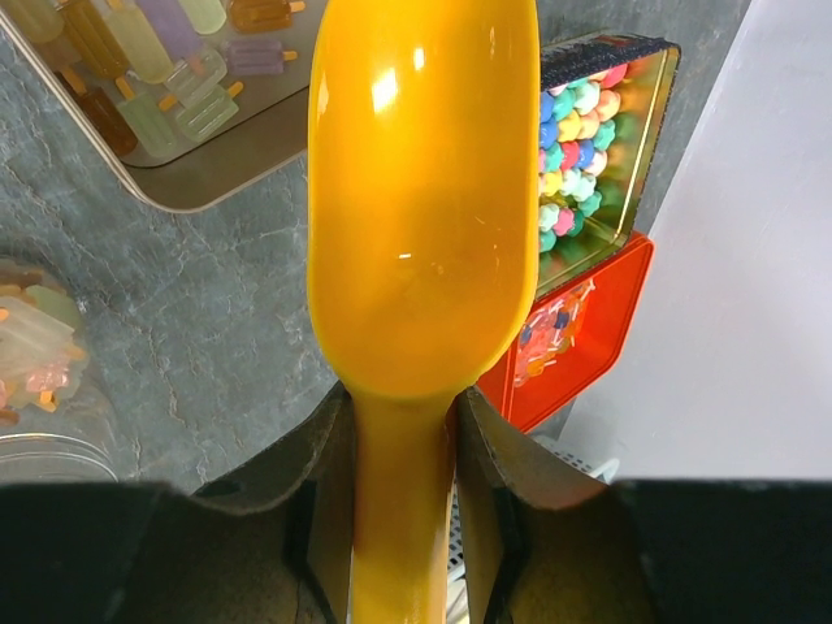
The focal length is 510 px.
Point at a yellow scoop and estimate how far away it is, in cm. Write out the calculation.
Pixel: (425, 87)
Edge pixels: (310, 310), (526, 312)
Span in the image = sqrt((526 - 310)^2 + (312 - 310)^2) = 216 px
Actual span: about 5.6 cm
Distance from the camera = focal length * actual span / span in the image = 510 * 5.6 / 216 = 13.2 cm
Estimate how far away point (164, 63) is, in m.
0.210
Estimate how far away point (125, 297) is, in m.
0.257
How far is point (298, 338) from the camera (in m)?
0.345
